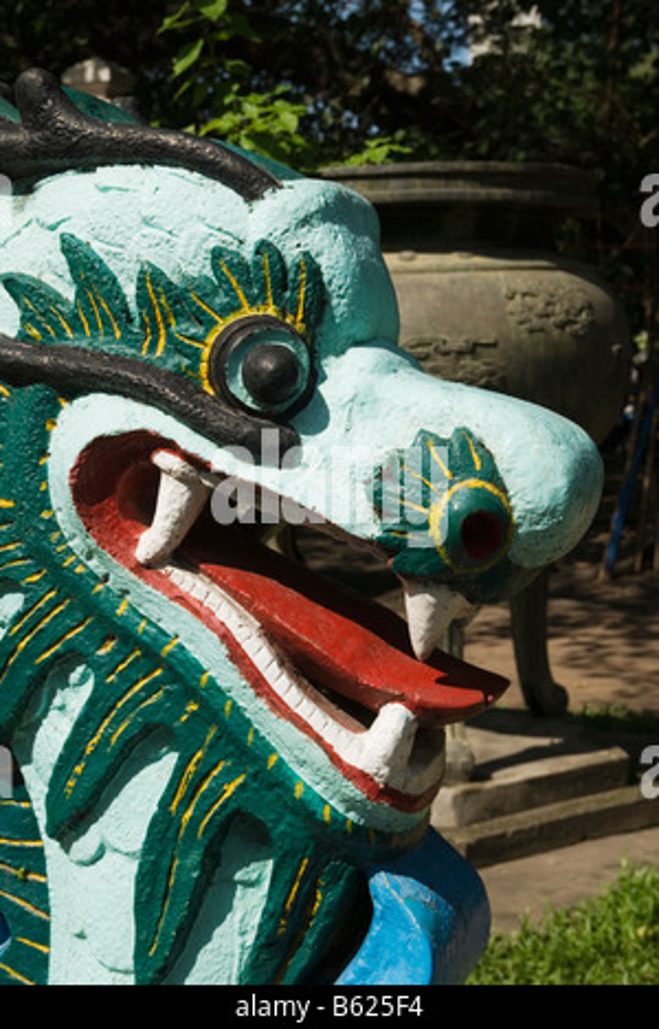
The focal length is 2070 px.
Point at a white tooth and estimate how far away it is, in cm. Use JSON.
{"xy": [172, 509], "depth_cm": 174.6}
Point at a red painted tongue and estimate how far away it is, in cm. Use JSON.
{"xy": [343, 634], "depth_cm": 176.9}
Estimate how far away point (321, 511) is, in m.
1.69
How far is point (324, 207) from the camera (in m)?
1.73
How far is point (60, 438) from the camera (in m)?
1.75
